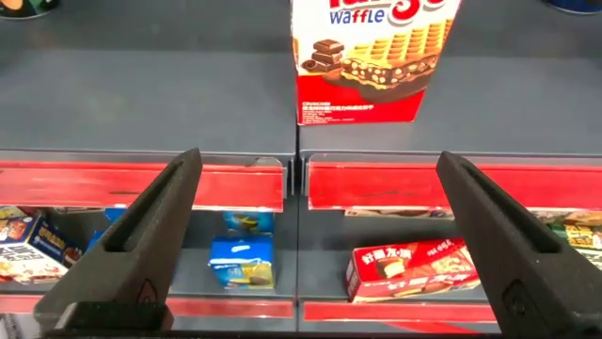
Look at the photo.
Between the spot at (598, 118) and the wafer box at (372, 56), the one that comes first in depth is the wafer box at (372, 56).
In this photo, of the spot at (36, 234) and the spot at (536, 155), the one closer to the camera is the spot at (536, 155).
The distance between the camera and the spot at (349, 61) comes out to 0.205 m.
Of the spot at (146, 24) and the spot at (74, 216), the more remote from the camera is the spot at (74, 216).
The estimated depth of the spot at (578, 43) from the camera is 0.319 m.
